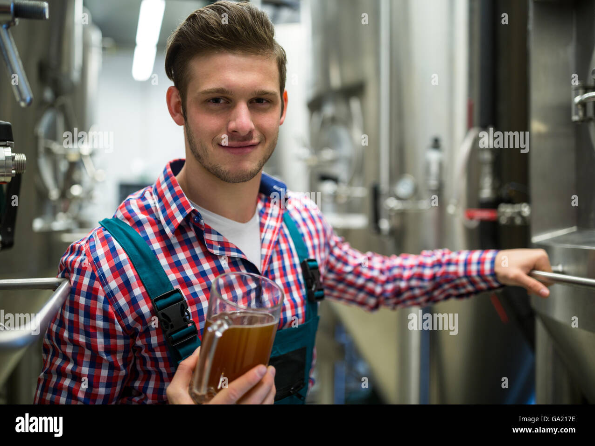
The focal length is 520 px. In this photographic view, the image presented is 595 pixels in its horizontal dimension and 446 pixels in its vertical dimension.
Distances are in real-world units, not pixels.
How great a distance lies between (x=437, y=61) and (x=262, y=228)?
4.58 feet

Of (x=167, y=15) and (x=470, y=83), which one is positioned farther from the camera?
(x=470, y=83)

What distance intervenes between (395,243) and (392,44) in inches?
35.3

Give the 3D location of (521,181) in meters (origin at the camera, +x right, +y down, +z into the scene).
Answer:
(0.83, -0.15, 1.93)

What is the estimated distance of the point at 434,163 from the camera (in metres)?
2.07

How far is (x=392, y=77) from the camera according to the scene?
7.67ft

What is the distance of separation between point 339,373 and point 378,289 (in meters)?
2.66

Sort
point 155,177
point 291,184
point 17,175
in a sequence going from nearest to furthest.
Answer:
point 17,175
point 291,184
point 155,177

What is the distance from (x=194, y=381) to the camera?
2.40 ft

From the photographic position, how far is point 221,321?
691 mm

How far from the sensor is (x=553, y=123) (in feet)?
4.14

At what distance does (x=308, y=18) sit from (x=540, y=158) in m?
2.41

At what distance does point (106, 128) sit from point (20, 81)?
6827 millimetres

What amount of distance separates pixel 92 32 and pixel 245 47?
2.92m

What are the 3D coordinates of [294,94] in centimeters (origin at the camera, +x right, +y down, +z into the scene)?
(-2, -90, 363)

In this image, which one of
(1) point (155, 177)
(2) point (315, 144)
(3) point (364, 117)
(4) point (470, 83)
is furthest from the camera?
(1) point (155, 177)

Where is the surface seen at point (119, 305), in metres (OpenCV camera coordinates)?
(-0.30, 0.14, 0.87)

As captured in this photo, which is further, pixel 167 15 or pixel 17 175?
pixel 167 15

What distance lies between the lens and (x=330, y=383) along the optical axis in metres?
3.35

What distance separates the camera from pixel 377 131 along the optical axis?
8.19 feet

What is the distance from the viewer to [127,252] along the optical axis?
0.87m

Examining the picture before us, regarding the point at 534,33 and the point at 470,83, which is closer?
the point at 534,33

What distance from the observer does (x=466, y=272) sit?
1215 millimetres
